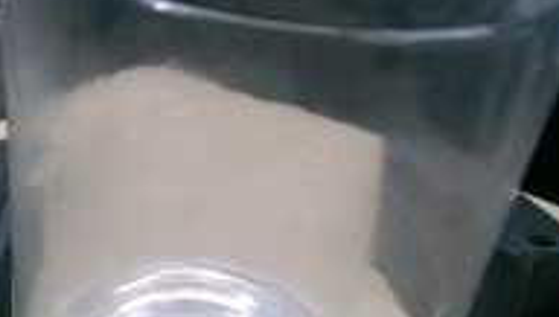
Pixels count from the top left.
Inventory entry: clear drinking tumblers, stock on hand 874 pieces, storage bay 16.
I'd like the distance from the camera to the point at <176, 59>. Answer in cm.
5.1 centimeters
Could you figure out which of the point at <557, 263> and the point at <295, 146> is farther away?
the point at <557, 263>
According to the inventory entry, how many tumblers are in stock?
874 pieces
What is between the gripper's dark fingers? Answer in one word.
cup
Tell me the distance from the viewpoint to the spot @ <260, 152>. Answer in cm.
5.6 centimeters
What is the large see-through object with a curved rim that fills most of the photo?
a clear cup
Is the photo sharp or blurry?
somewhat blurry
